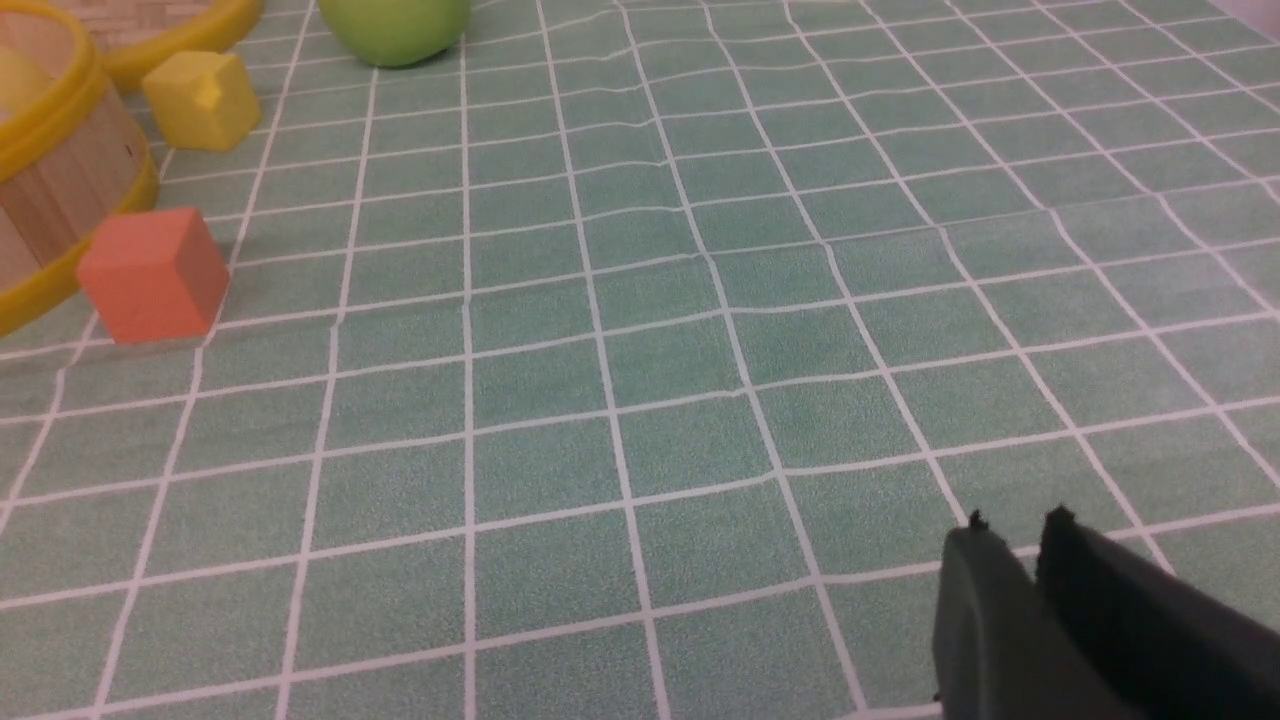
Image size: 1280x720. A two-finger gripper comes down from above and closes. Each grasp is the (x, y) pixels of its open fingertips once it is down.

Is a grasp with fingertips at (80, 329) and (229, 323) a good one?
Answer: Yes

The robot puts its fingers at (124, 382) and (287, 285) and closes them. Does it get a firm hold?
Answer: No

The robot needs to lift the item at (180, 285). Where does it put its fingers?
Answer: [[81, 337], [244, 253]]

